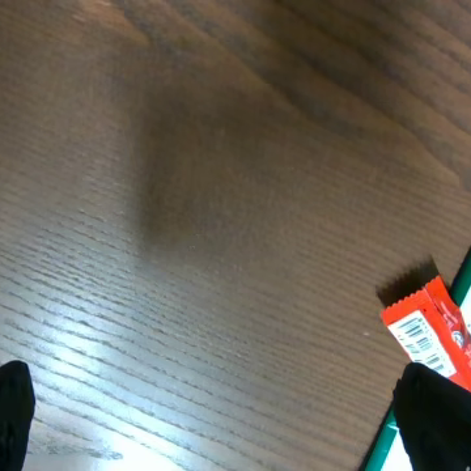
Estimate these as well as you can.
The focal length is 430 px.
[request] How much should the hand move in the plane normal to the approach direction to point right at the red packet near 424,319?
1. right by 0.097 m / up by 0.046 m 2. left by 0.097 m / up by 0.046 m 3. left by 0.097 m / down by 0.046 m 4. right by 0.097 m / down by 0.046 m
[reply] 4. right by 0.097 m / down by 0.046 m
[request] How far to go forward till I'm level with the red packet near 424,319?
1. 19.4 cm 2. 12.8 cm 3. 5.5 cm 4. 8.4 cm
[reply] 4. 8.4 cm
